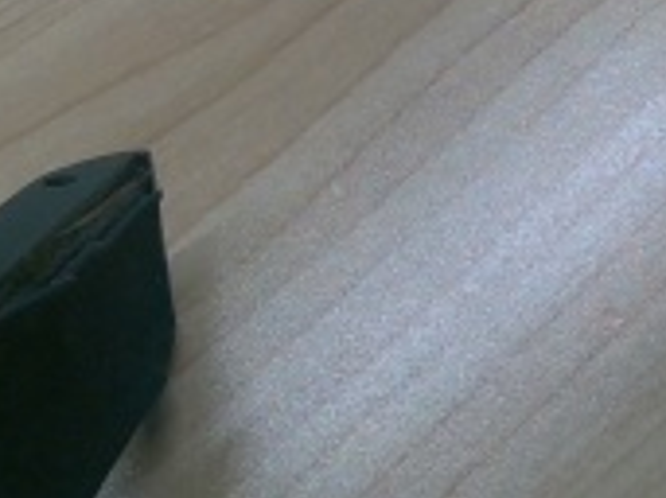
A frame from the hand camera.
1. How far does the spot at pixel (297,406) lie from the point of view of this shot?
10cm
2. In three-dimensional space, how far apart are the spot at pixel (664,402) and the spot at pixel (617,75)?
5cm
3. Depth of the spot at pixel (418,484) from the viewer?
10cm
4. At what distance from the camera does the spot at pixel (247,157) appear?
12cm
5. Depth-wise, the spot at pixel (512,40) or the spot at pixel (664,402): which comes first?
The spot at pixel (664,402)
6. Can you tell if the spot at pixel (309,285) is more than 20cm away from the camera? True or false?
False
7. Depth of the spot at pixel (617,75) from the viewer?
11cm
